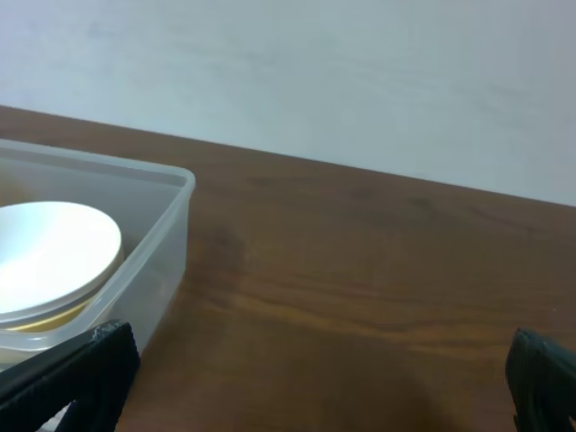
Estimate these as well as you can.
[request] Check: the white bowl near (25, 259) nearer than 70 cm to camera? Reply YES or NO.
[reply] YES
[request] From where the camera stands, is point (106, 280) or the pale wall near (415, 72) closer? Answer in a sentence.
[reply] Point (106, 280) is the nearer one.
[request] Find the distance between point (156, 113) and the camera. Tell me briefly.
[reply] Roughly 61.8 cm from the viewpoint.
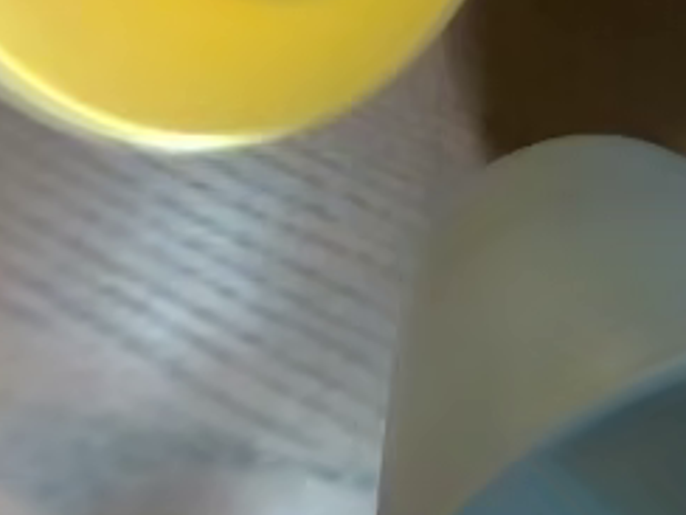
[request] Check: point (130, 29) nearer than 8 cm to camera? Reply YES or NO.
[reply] NO
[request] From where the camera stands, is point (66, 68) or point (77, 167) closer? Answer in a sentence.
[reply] Point (66, 68) is the nearer one.
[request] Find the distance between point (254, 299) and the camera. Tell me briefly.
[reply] Roughly 20.8 cm from the viewpoint.
